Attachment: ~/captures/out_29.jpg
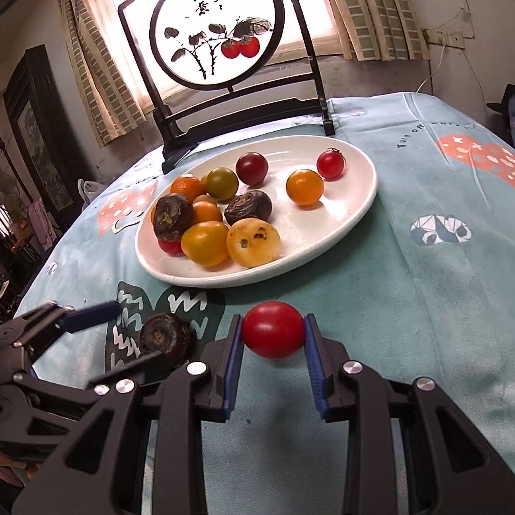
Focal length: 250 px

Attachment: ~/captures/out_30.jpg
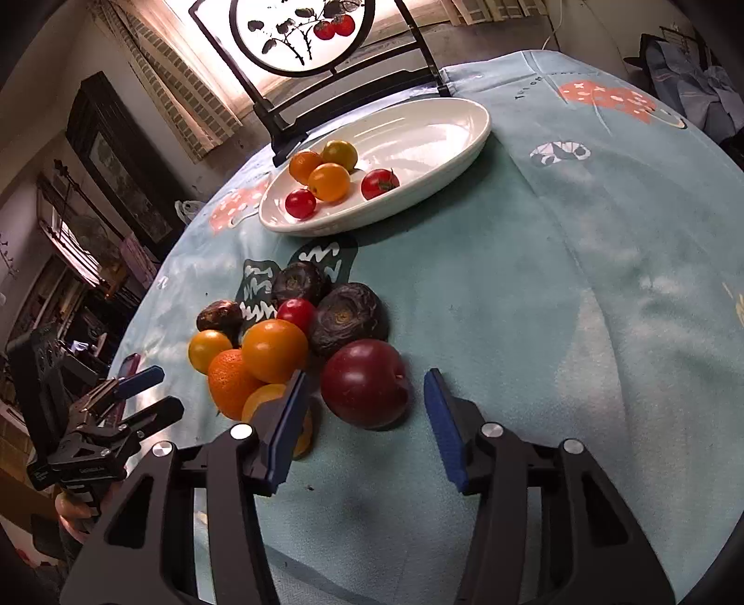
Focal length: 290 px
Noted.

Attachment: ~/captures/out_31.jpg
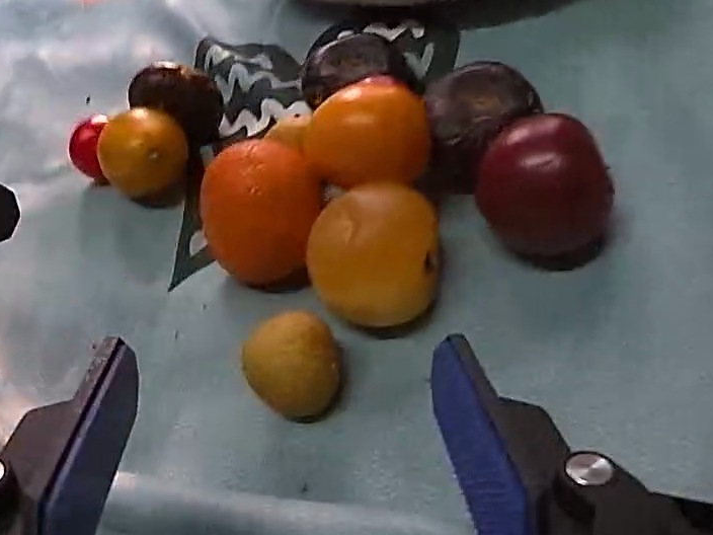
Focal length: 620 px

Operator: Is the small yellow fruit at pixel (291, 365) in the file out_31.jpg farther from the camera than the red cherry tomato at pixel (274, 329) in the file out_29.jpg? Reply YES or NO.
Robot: YES
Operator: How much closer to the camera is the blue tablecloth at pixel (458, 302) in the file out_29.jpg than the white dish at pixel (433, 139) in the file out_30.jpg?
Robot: 14.3 centimetres
